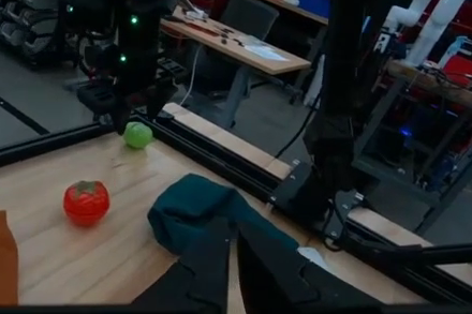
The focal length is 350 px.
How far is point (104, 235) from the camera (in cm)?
43.0
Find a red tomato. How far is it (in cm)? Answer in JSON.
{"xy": [86, 196], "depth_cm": 41.0}
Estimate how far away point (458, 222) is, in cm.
279.3
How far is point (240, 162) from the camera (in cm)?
66.3
